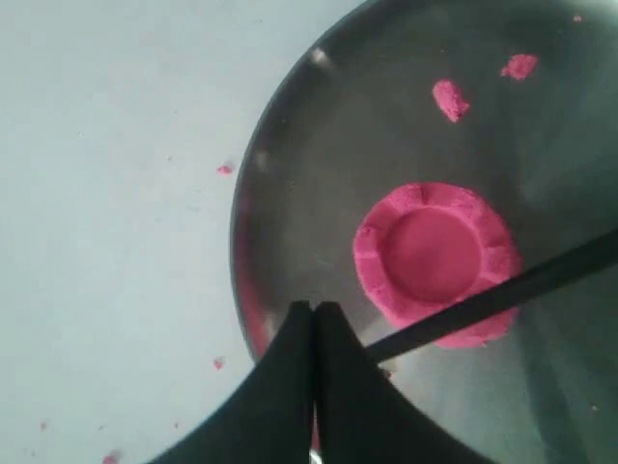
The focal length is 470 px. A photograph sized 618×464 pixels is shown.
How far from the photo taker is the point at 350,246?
24.3cm

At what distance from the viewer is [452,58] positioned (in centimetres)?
23.9

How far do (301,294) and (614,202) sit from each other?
14.7cm

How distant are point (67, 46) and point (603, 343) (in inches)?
14.73

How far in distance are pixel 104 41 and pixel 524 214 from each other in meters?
0.294

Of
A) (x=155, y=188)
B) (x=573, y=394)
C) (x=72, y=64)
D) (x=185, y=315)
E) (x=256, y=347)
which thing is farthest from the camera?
(x=72, y=64)

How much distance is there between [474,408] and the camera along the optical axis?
20.7 centimetres

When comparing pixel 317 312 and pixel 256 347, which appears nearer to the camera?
pixel 317 312

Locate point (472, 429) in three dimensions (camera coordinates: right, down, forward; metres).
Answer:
(0.071, 0.094, 0.206)

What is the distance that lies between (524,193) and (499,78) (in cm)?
5.7

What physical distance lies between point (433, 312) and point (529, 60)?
0.127 m

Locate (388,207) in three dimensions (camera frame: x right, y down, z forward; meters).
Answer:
(0.036, -0.001, 0.209)

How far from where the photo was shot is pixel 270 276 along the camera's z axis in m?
0.250

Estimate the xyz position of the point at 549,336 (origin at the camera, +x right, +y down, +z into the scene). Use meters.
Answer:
(0.102, 0.053, 0.201)

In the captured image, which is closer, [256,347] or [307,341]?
[307,341]

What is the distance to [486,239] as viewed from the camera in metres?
0.189

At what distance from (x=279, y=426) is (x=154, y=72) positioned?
292 millimetres

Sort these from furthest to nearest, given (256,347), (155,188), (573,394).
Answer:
(155,188), (256,347), (573,394)

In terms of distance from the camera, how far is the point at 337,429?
7.0 centimetres

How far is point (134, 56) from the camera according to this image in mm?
323

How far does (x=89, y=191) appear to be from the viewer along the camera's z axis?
12.40 inches

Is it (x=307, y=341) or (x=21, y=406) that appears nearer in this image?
(x=307, y=341)

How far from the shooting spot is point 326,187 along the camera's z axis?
0.831 ft
